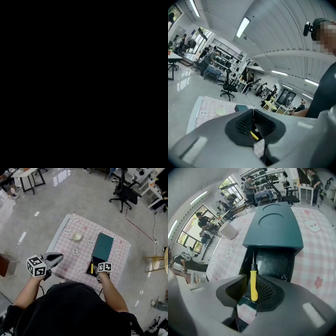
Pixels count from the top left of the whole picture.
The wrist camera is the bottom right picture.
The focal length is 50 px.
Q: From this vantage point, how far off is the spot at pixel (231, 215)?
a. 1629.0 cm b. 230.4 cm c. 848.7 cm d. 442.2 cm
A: b
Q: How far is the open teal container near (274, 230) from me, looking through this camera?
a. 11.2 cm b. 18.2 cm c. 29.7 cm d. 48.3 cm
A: a
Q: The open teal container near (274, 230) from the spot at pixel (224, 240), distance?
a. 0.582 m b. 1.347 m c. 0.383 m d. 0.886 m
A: c
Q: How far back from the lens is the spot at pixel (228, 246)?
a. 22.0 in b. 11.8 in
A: b
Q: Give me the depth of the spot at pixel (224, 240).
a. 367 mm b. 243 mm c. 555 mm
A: a
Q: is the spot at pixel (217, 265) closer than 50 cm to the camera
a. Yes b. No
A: a
